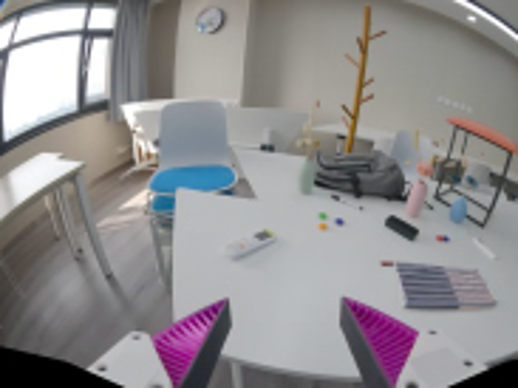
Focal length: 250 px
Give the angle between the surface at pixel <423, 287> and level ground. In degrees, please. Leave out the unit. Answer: 1
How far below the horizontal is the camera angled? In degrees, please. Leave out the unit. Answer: 26
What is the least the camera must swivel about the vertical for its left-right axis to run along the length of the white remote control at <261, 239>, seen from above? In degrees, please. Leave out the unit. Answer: 37
